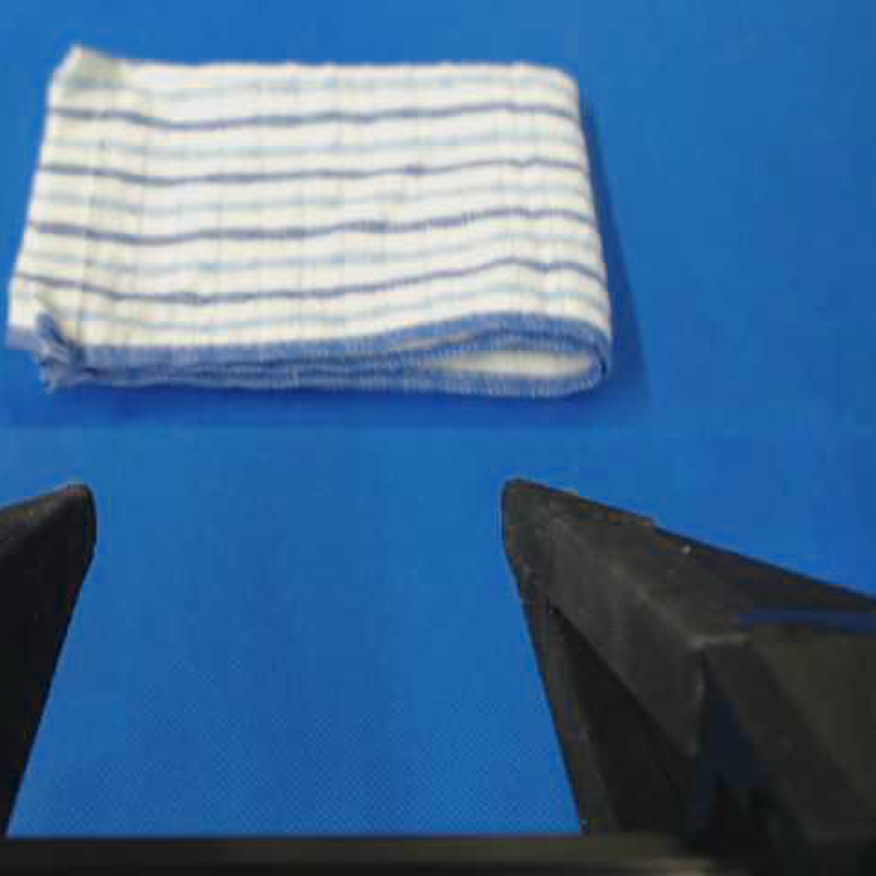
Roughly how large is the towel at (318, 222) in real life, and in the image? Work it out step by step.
Real span ≈ 17.7 cm
Edges: (25, 218), (598, 227)
Span in pixels = sqrt((598 - 25)^2 + (227 - 218)^2) = 573 px
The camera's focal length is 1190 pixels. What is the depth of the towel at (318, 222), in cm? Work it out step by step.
Depth = focal length * real span / span in pixels = 1190 * 17.7 / 573 = 36.8 cm
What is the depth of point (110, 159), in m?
0.39
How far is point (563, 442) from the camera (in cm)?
33.0
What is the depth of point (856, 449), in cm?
32.7
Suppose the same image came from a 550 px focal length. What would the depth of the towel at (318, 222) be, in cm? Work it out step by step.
Depth = focal length * real span / span in pixels = 550 * 17.7 / 573 = 17.0 cm
